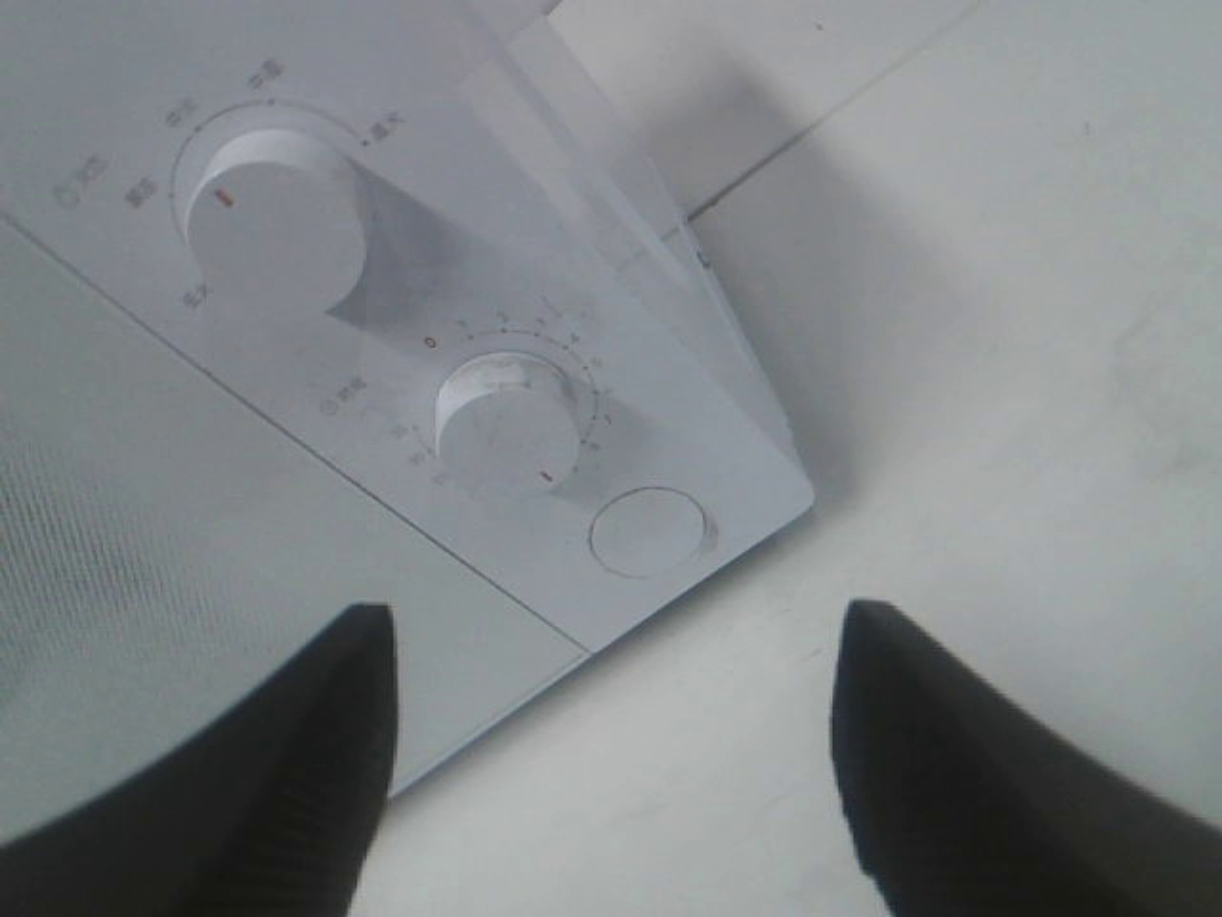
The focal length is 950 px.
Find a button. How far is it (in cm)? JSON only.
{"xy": [646, 532], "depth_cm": 28.5}
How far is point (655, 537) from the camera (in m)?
0.29
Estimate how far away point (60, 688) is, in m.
0.29
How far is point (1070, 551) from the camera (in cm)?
24.4
